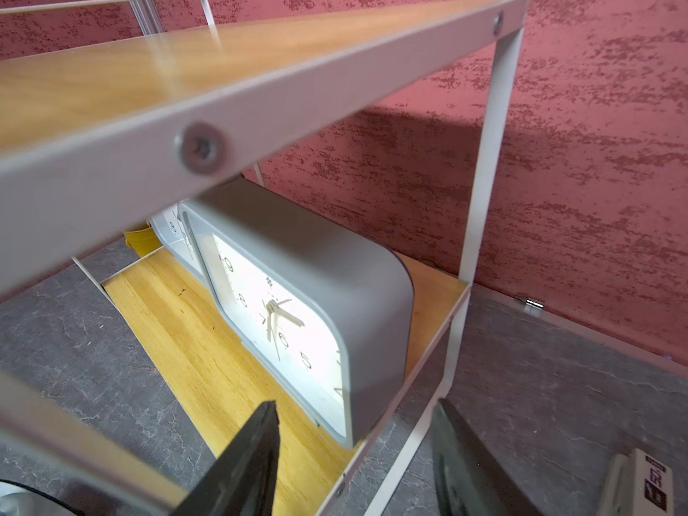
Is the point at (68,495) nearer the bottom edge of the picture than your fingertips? Yes.
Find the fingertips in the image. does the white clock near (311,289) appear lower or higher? The white clock near (311,289) is higher in the image.
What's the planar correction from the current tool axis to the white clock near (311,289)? Shift it 1.6 cm to the left and 2.8 cm up.
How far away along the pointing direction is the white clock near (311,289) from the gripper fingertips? 2.9 cm.
